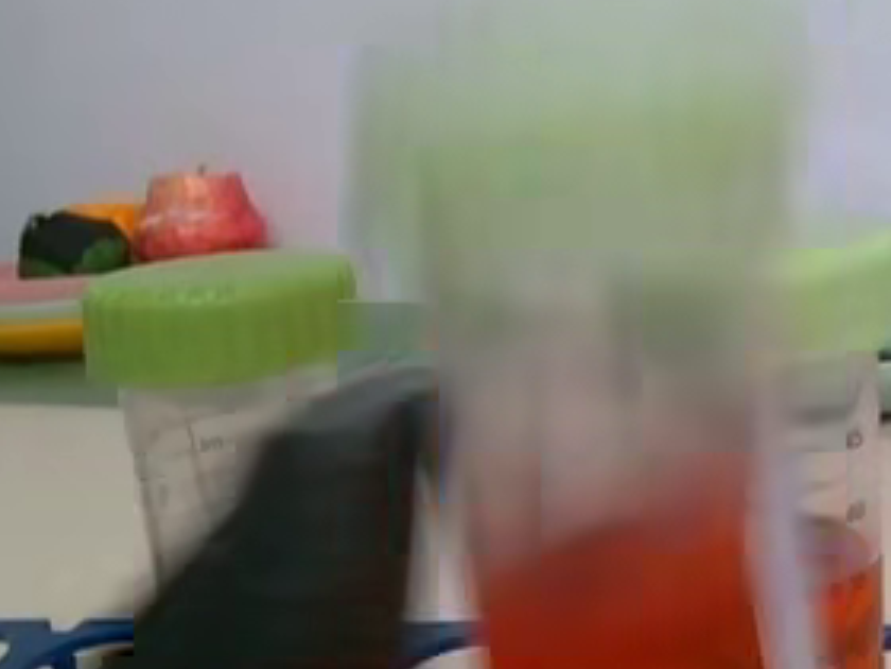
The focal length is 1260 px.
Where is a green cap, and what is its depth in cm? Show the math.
Pixel: (221, 320)
Edge pixels: (83, 326), (344, 313)
Span in pixels = √((344 − 83)² + (326 − 313)²) = 261 px
True span ≈ 3.4 cm
Depth = focal length × true span / span in pixels = 1260 × 3.4 / 261 = 16.4 cm
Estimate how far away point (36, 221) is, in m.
0.703
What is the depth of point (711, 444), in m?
0.092
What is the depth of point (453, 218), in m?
0.089
